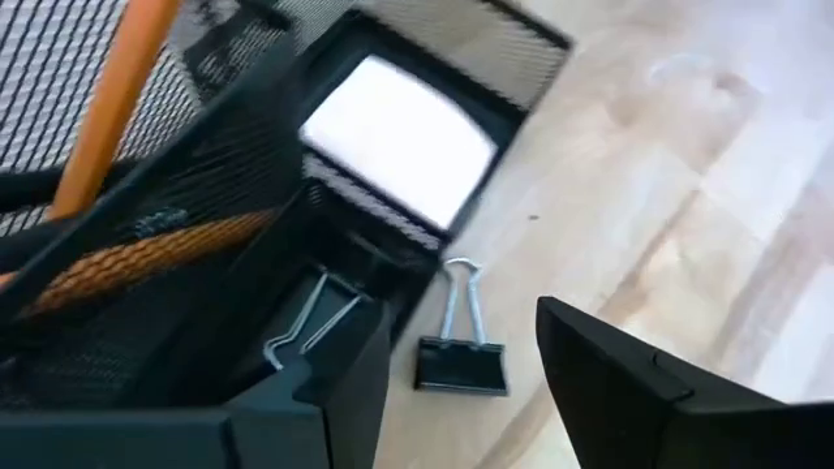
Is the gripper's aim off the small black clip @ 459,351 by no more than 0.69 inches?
No.
